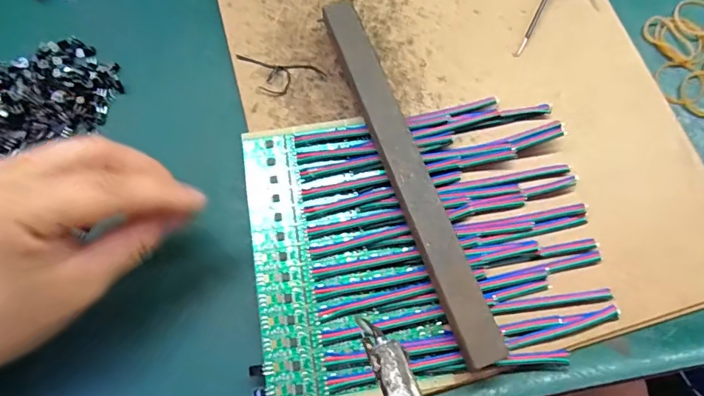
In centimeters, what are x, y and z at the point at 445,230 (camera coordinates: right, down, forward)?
(5.1, 1.8, 23.8)

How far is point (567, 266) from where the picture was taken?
244 mm

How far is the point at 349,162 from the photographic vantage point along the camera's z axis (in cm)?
27.7

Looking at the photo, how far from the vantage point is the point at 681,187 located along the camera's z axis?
25.3 centimetres

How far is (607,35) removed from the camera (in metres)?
0.296

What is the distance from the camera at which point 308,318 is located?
9.70 inches

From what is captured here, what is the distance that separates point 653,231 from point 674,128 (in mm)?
71

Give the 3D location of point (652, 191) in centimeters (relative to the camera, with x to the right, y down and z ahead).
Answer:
(17.8, -0.3, 25.5)

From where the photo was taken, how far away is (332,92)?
0.987 feet

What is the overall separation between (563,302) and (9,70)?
38.7 cm

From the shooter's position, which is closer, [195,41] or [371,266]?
[371,266]

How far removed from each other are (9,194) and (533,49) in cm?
29.4

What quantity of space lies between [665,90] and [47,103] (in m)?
0.404

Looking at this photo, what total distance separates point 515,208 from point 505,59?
105mm

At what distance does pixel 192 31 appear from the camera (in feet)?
1.096

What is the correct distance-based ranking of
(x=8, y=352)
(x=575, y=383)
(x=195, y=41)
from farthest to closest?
(x=195, y=41) > (x=575, y=383) > (x=8, y=352)

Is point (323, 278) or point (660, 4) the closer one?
point (323, 278)

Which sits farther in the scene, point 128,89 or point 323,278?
point 128,89

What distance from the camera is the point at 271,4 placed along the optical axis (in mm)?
329

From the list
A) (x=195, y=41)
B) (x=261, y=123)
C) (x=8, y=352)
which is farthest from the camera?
(x=195, y=41)

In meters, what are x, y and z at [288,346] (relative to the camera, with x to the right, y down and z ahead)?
(-0.034, 0.081, 0.242)

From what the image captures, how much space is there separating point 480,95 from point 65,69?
27.6cm

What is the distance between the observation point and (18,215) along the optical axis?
0.594ft
